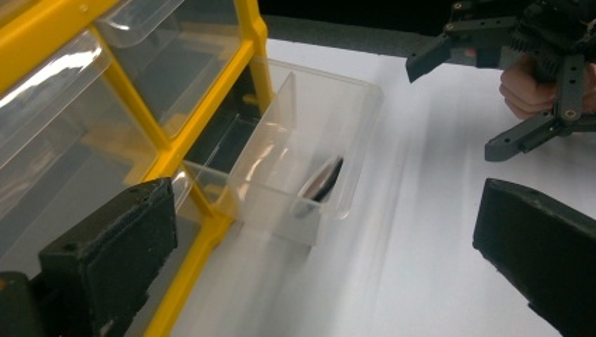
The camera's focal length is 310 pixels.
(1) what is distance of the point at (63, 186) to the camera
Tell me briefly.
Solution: Relative to the camera, the point at (63, 186) sits at a depth of 13.5 centimeters.
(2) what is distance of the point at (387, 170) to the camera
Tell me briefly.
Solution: Relative to the camera, the point at (387, 170) sits at a depth of 31.4 centimeters.
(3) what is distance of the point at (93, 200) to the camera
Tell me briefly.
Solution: Relative to the camera, the point at (93, 200) sits at a depth of 15.1 centimeters.
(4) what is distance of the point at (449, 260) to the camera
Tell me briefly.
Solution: Relative to the camera, the point at (449, 260) sits at a depth of 26.0 centimeters.
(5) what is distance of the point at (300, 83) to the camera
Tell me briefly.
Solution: Relative to the camera, the point at (300, 83) sits at a depth of 26.7 centimeters.
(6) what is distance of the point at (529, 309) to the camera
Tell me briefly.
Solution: Relative to the camera, the point at (529, 309) sits at a depth of 23.6 centimeters.
